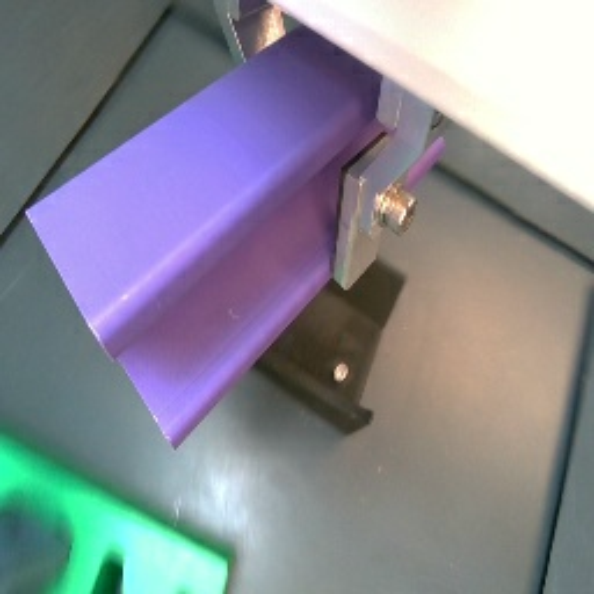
Is the spot at pixel x=68, y=135 nearer than 200 mm to the camera or not?
a: Yes
b: No

b

What distance separates the spot at pixel x=564, y=455 from the camera?
a: 2433 mm
b: 607 mm
c: 304 mm
d: 1216 mm

c

distance camera the spot at pixel x=293, y=24
a: 696 mm
b: 216 mm
c: 1249 mm
d: 388 mm

d

How far back from the lens is the spot at pixel x=360, y=100?
a: 231 mm
b: 116 mm

b

Of the two, the spot at pixel x=209, y=165 and the spot at pixel x=506, y=349, which is closest to the camera?
a: the spot at pixel x=506, y=349
b: the spot at pixel x=209, y=165

b

How far is the spot at pixel x=200, y=263 from me, looking through this camera?
a: 93 mm
b: 31 mm
c: 54 mm
d: 161 mm

a

In the actual world, the spot at pixel x=564, y=455 is how far from the spot at pixel x=200, y=263?
a: 675 mm
b: 2553 mm
c: 347 mm
d: 1313 mm

c

